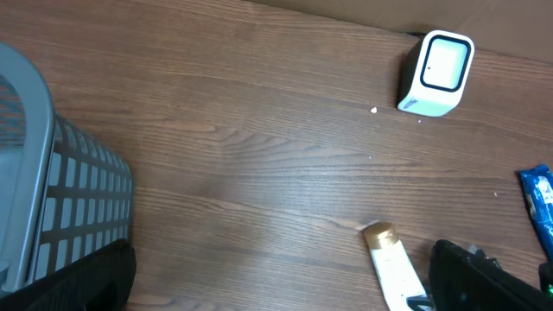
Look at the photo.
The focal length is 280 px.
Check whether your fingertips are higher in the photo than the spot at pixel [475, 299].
Yes.
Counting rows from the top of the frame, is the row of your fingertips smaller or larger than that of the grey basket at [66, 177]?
The row number is larger for the fingertips.
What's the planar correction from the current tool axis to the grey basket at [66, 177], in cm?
It's 18.4cm to the left and 5.0cm down.
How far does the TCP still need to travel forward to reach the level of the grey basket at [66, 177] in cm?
13.8cm forward.
